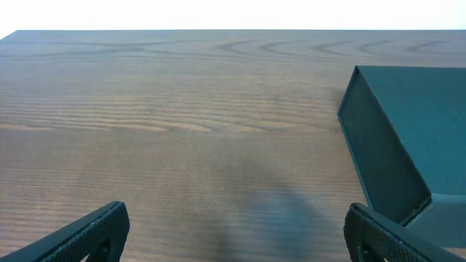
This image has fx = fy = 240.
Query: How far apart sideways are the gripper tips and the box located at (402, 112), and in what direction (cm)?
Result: right: 15.9
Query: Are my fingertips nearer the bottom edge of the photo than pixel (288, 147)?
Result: yes
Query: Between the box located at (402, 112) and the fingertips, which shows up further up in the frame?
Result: the box located at (402, 112)
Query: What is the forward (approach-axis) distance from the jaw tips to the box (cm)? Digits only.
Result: 13.7
